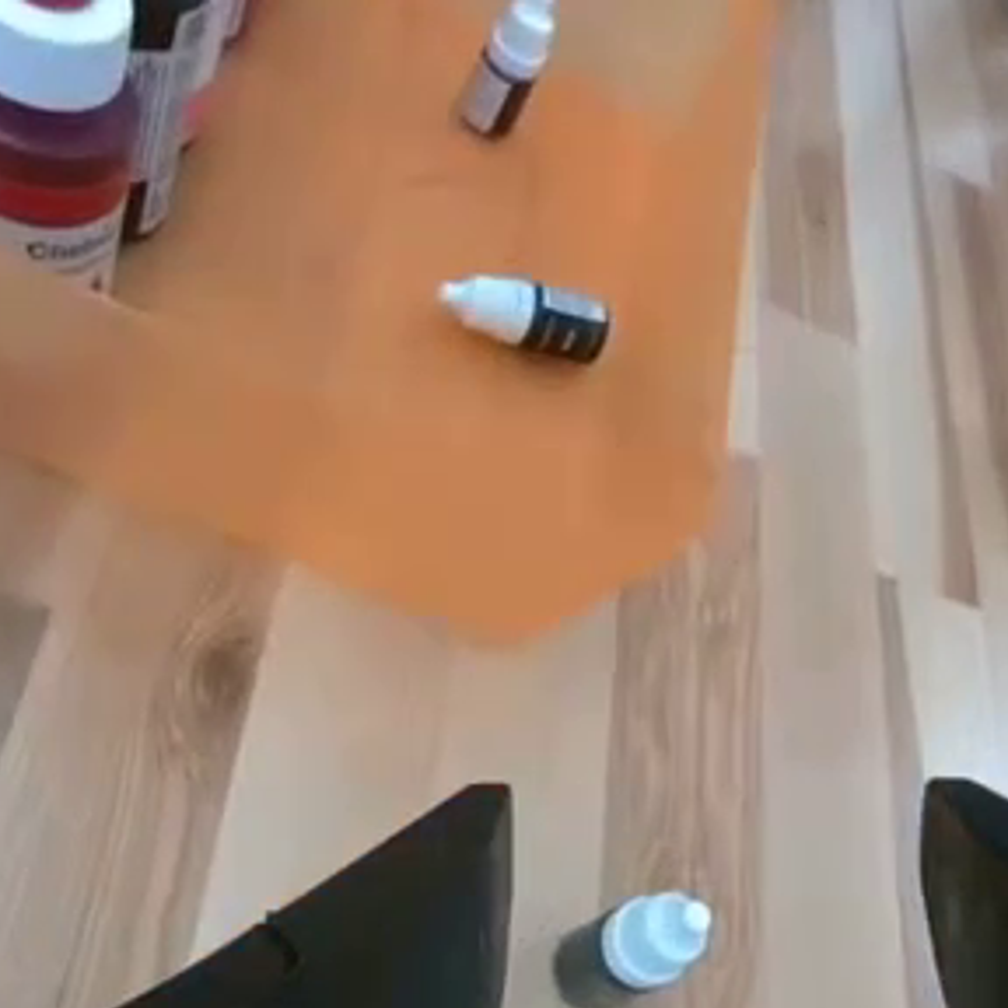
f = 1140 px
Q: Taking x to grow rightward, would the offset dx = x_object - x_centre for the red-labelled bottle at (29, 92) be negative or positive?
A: negative
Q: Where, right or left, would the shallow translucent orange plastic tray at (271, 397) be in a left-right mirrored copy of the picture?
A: right
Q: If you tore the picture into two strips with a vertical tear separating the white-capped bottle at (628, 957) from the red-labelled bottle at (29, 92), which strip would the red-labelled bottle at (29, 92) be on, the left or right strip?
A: left
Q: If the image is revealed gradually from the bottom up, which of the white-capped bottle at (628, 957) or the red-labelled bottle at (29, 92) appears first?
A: the white-capped bottle
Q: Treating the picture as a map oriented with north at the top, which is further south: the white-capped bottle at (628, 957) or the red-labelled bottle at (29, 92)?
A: the white-capped bottle
